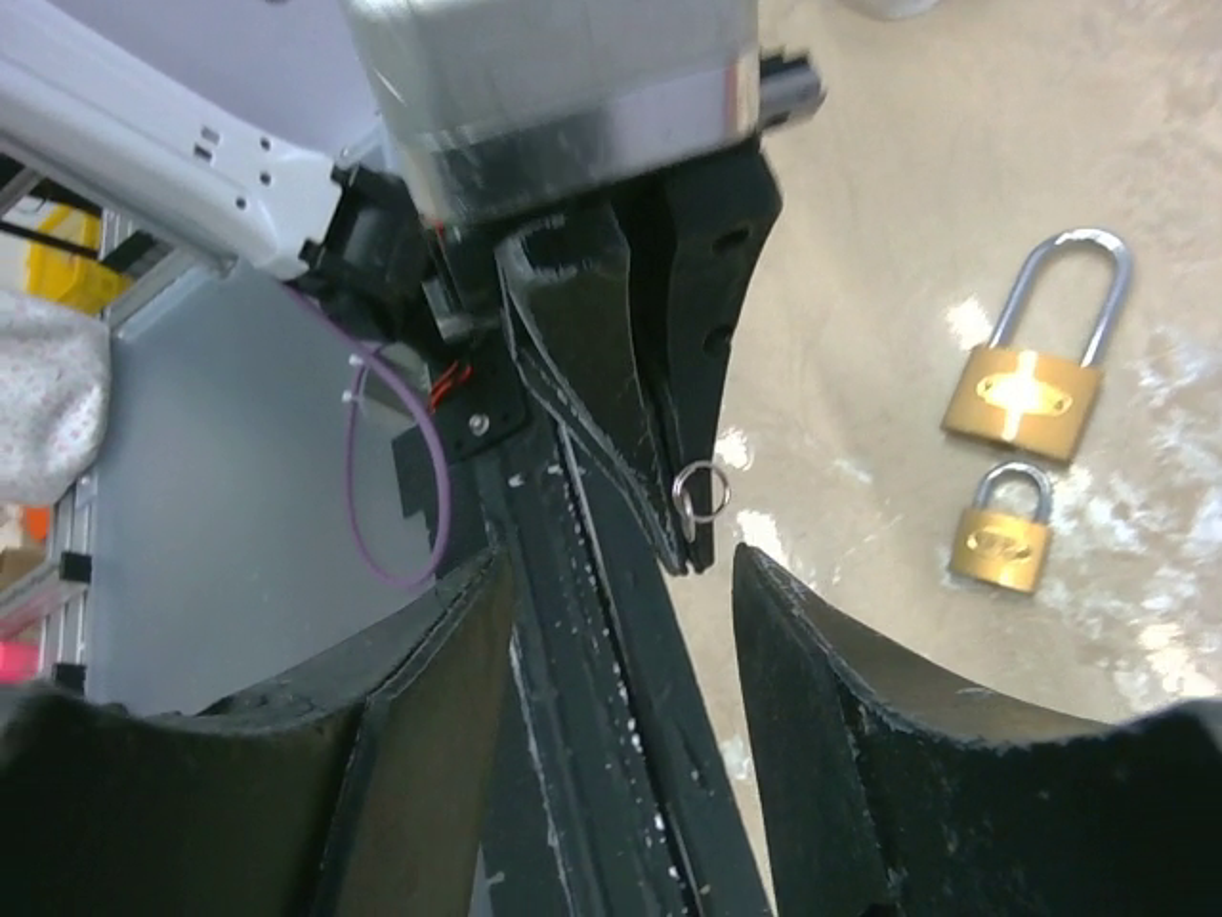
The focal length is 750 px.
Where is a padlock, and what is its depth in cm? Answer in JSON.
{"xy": [1024, 400], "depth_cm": 34.1}
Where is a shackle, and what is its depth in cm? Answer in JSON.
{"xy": [1075, 237], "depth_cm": 36.5}
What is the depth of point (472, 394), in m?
0.522
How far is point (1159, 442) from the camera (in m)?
0.325
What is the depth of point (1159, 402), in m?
0.329
